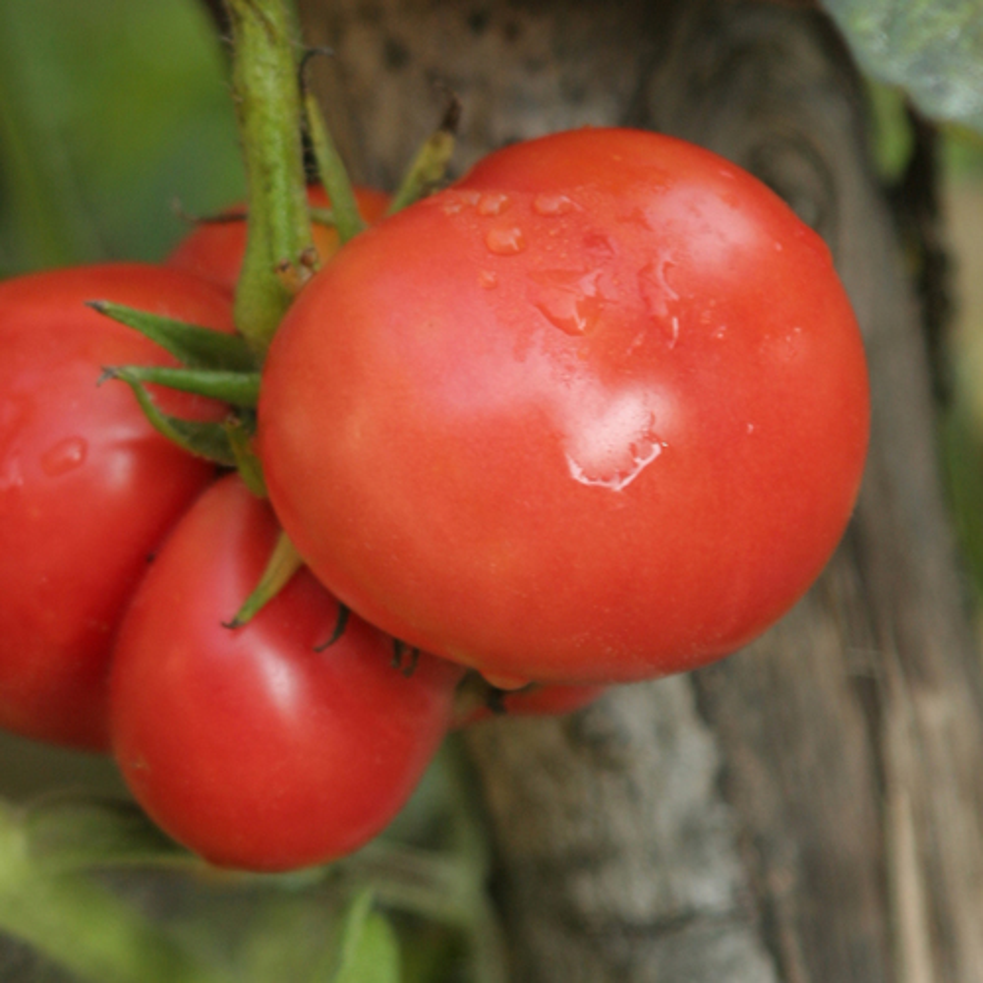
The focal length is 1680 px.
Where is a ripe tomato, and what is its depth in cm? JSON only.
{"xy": [573, 413], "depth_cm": 18.4}
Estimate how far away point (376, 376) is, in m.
0.187
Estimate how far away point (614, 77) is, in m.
0.274
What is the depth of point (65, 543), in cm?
21.5
